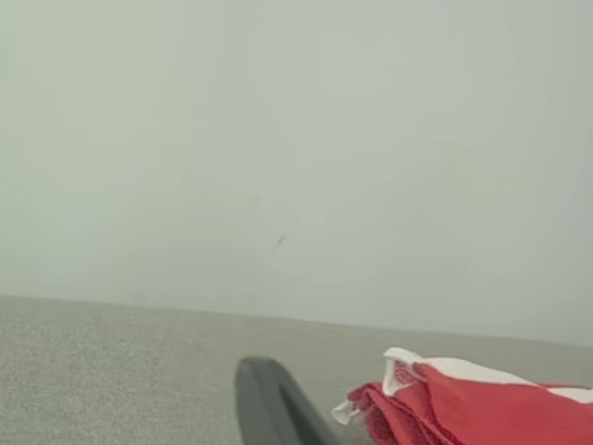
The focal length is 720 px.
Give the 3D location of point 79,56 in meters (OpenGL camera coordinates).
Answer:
(-0.173, 0.138, -0.585)

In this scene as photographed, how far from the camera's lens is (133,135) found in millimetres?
618

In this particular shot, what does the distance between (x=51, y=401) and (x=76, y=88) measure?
0.34 meters

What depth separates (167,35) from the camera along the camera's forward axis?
1.991 feet

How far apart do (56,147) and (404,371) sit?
15.39 inches

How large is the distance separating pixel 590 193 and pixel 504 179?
0.306 ft

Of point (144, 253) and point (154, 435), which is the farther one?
point (144, 253)

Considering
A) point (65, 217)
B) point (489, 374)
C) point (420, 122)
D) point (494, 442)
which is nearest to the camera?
point (494, 442)

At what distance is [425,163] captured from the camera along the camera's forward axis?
2.372 feet

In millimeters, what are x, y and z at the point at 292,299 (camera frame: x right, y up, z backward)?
(-4, -73, -717)

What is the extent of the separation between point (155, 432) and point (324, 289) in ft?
1.37

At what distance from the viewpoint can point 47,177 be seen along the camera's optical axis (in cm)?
60.1

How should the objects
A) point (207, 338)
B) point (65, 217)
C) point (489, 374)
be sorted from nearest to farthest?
point (489, 374) → point (207, 338) → point (65, 217)

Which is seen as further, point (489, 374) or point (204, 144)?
point (204, 144)

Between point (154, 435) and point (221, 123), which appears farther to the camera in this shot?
point (221, 123)

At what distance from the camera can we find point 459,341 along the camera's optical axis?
0.56 m

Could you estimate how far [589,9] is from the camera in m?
0.73

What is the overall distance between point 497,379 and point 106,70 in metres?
0.40

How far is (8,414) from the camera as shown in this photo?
0.980ft

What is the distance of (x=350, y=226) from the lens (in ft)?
2.35

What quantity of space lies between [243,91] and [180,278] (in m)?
0.17

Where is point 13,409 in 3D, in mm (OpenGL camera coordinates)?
(-126, -84, -305)

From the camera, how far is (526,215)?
2.550ft
